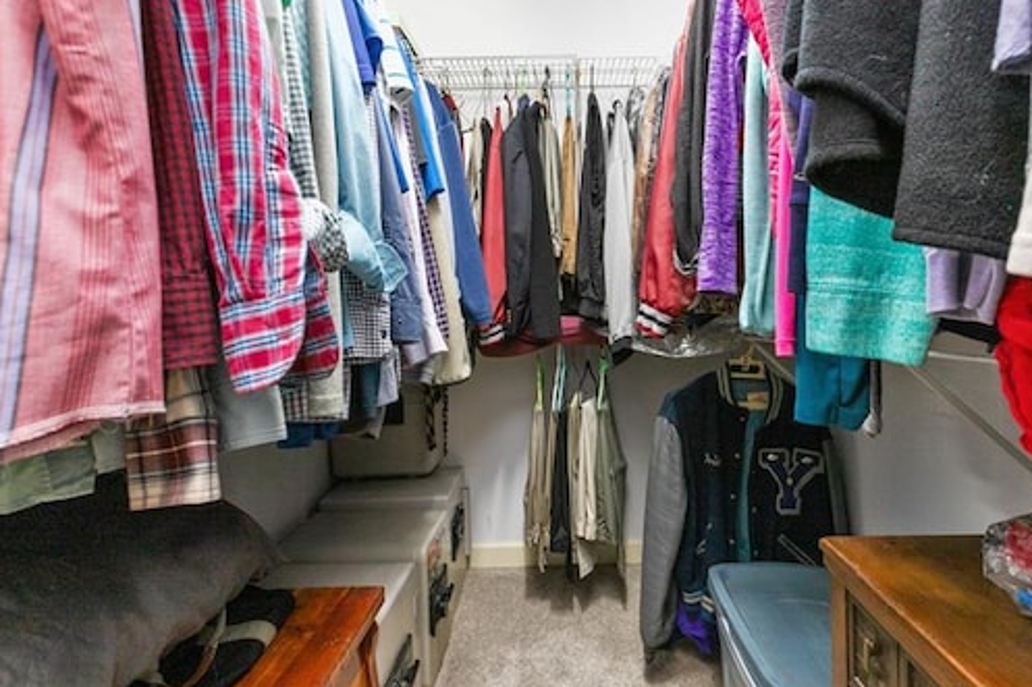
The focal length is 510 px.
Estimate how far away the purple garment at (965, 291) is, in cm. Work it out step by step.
Endpoints: (925, 285), (1005, 285)
Actual span ≈ 6.6 cm
Span in pixels = 1005 − 925 = 80 px
Distance from the camera = focal length × actual span / span in pixels = 510 × 6.6 / 80 = 42.1 cm
